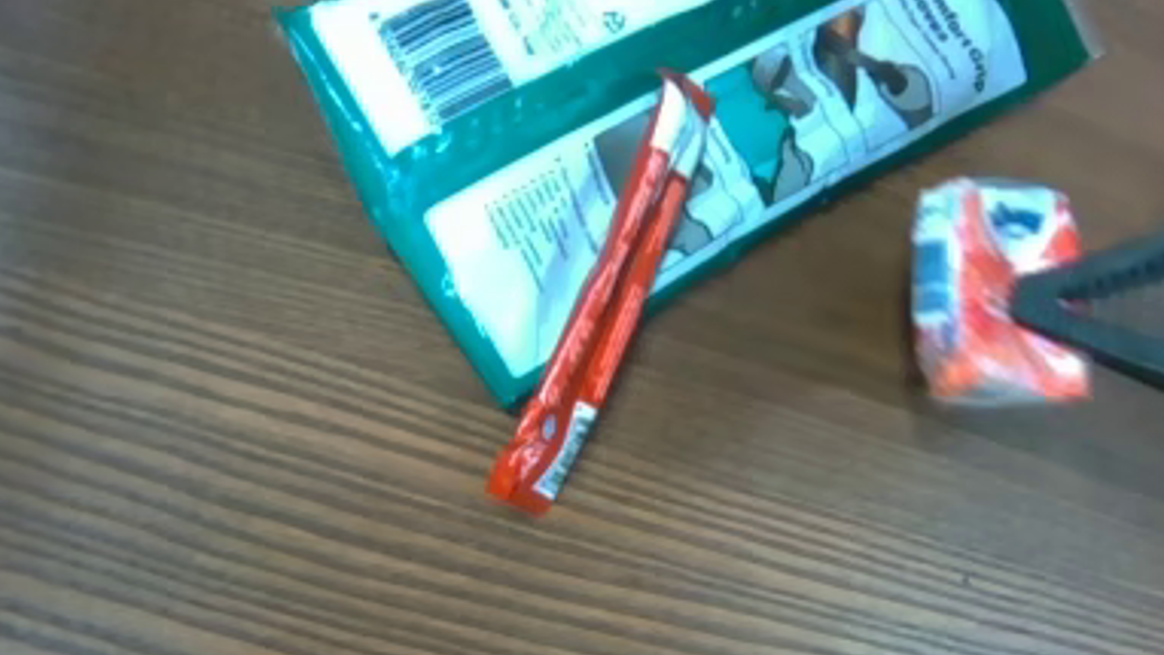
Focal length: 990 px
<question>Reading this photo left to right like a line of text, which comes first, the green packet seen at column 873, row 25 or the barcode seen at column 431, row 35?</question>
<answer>The barcode.</answer>
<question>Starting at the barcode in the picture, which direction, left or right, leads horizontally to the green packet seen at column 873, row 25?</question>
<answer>Right.</answer>
